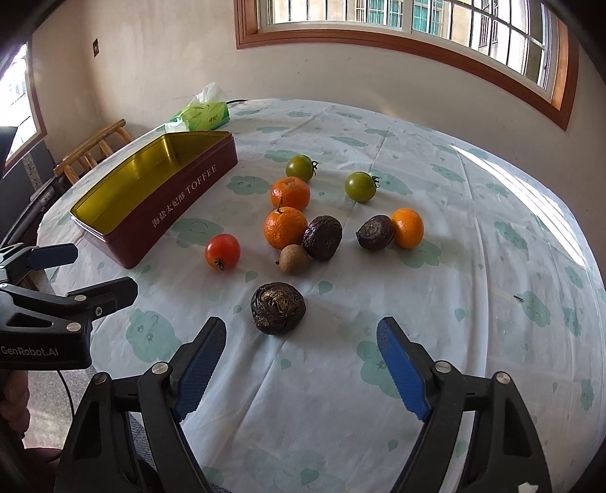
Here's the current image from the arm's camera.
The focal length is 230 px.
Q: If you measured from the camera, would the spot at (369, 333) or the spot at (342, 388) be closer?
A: the spot at (342, 388)
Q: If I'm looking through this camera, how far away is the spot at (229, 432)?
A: ~11.9 centimetres
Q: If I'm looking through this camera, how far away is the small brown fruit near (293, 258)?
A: ~18.7 centimetres
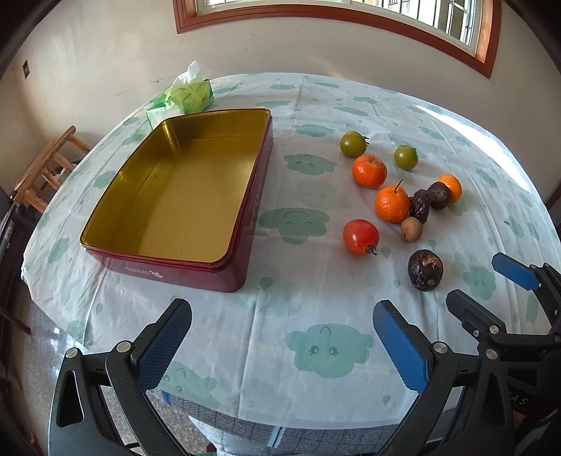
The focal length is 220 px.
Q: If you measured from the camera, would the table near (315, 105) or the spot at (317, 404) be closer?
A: the spot at (317, 404)
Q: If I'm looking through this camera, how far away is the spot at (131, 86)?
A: ~79.3 centimetres
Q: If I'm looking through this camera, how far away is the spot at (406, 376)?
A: ~6.2 centimetres
